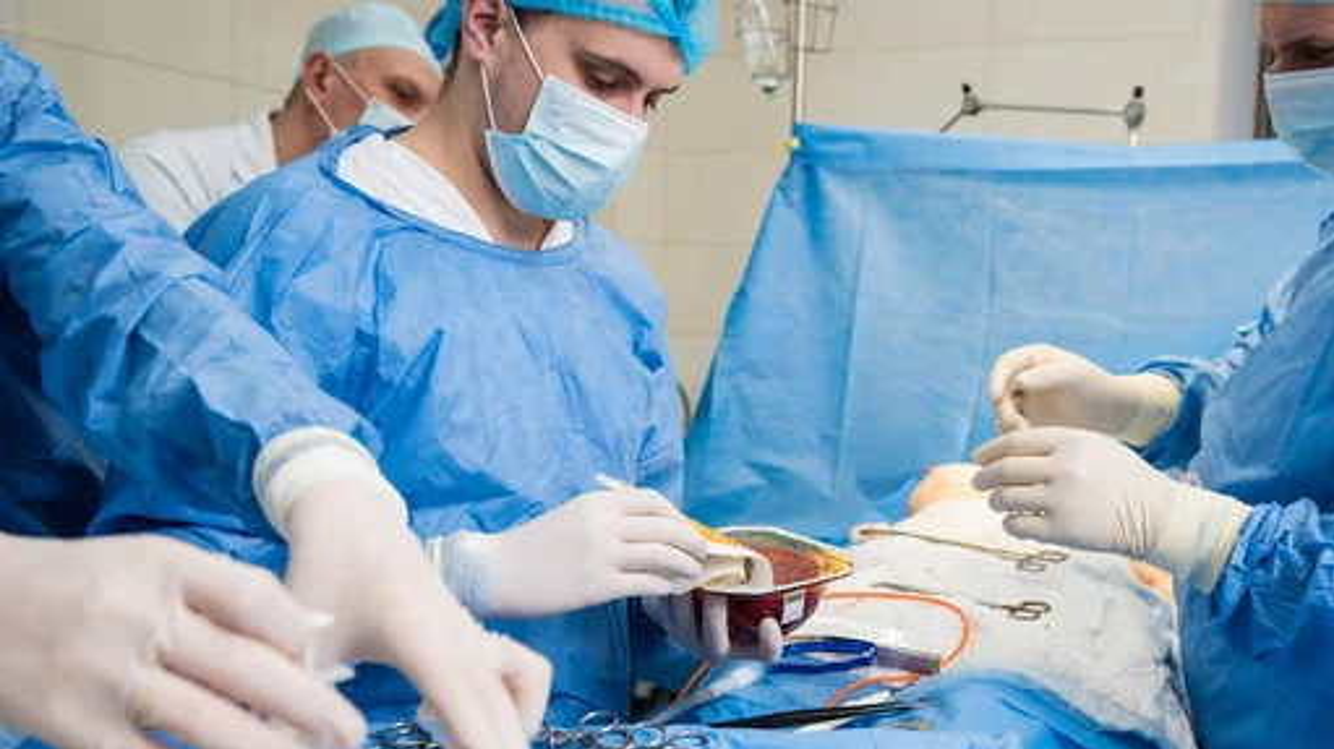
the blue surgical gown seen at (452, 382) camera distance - 1.33 metres
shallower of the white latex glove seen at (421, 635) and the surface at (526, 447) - the white latex glove seen at (421, 635)
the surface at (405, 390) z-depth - 1.32 metres
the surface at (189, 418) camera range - 1.05 metres
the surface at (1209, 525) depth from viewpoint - 1.30 metres
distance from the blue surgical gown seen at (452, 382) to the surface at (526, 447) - 0.08 metres
